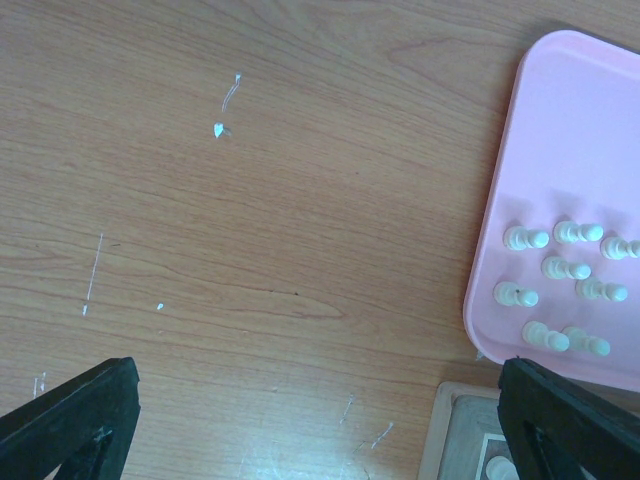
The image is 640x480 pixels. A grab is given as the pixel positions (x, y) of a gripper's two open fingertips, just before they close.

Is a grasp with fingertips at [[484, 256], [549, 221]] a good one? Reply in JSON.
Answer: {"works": true}

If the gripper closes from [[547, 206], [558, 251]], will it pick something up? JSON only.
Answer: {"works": false, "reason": "misses"}

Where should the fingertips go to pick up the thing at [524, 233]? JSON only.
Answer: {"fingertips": [[496, 250], [537, 226]]}

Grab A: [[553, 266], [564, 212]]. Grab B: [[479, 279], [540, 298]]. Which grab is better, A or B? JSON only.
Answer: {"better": "B", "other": "misses"}

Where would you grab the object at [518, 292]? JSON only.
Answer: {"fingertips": [[500, 321], [513, 265]]}

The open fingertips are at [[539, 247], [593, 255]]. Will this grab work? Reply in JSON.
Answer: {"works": false, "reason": "blocked"}

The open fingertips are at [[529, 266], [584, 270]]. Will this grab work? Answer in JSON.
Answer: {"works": true}

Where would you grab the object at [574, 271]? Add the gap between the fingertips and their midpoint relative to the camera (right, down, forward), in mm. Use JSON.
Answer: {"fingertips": [[543, 275], [570, 259]], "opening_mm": 22, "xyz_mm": [160, 17, 257]}

